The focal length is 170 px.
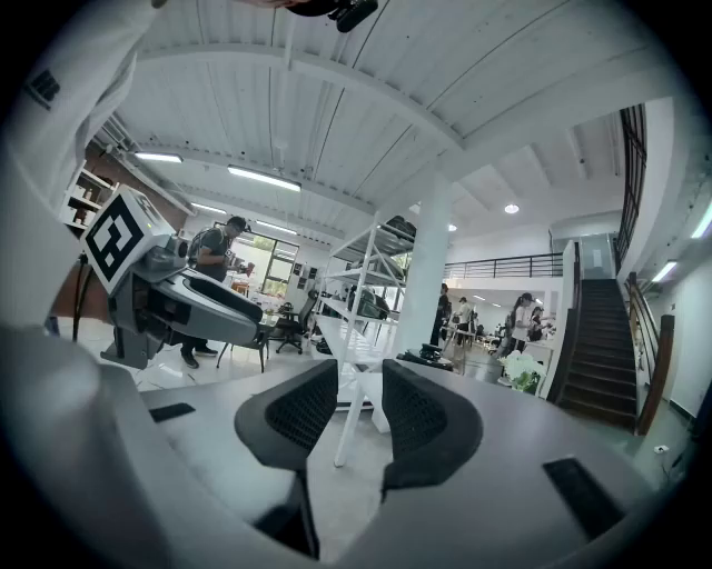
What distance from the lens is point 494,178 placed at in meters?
4.478

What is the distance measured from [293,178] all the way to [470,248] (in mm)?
7645

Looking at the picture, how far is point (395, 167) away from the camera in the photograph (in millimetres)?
1967

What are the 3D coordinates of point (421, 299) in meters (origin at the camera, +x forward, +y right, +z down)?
(1.421, 0.552, 0.192)

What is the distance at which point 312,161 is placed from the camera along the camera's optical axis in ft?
7.089

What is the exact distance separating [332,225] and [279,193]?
5.354ft

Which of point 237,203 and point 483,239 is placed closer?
point 237,203

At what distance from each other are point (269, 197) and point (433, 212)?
3759 mm

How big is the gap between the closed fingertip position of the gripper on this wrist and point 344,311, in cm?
159.1

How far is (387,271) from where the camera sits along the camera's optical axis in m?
1.706

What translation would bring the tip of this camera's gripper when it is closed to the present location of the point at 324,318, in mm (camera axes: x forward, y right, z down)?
(2980, -629, 715)

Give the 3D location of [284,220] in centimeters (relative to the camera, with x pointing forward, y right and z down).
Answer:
(427.5, -202.3, -156.7)

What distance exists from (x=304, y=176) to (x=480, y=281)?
7258 millimetres

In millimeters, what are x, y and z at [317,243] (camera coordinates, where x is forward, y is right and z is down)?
(5315, -1311, -1096)

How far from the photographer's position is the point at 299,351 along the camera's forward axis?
8.946ft

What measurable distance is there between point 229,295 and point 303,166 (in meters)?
2.816

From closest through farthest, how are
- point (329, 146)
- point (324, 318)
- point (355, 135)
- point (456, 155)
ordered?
point (456, 155), point (355, 135), point (329, 146), point (324, 318)

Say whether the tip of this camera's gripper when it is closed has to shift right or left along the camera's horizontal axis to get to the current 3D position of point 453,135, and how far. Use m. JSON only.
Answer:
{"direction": "right", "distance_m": 0.905}

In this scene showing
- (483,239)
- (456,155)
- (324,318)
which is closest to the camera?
(456,155)

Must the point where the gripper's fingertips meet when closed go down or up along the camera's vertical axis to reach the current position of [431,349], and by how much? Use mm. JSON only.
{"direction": "down", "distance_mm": 298}

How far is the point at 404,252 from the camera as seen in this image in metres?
2.055

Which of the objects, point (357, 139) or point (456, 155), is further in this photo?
point (357, 139)

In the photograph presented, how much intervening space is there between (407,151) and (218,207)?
18.186 ft

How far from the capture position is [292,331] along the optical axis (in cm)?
279.6

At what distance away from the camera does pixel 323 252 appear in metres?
5.338

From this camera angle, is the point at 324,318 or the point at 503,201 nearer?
the point at 324,318

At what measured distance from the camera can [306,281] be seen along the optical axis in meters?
4.996
